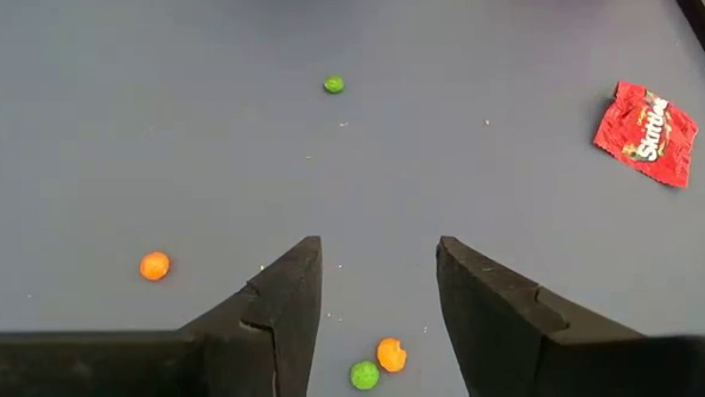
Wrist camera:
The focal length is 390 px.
> During a left-to-right gripper sweep in the camera's view, is the red candy packet at pixel (648,130) reached before or after the gripper's present spot?
after
> Asked to hand over the right-hand one of the two as seen in the picture, which would you give, the orange candy at pixel (389,353) or the red candy packet at pixel (648,130)?
the red candy packet
> If this scene were split into depth-ordered layers for compositing, would the layer for the red candy packet at pixel (648,130) sit above the layer for the orange candy at pixel (389,353)?
no
> Imagine walking toward the camera from a point far beyond both objects along its line of sight. Which would you reach first, the red candy packet at pixel (648,130) or the orange candy at pixel (389,353)?
the red candy packet
